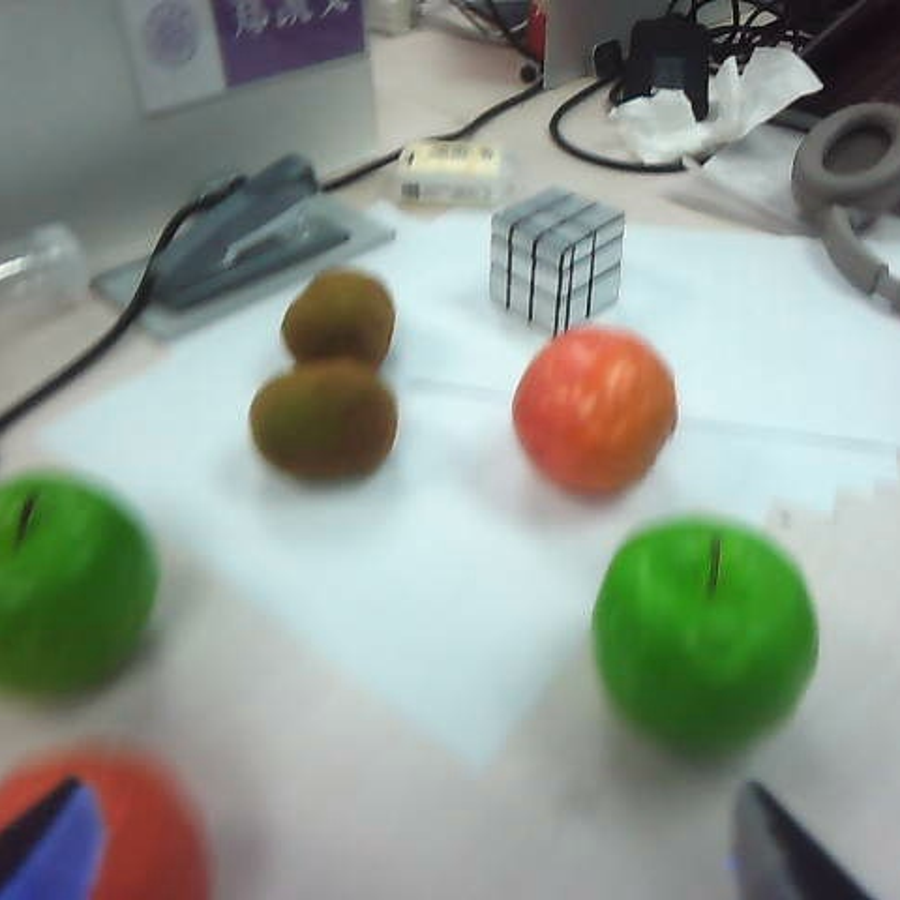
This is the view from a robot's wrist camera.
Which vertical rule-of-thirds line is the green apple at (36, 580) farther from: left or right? Right.
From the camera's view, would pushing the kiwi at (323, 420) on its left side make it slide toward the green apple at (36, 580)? No.
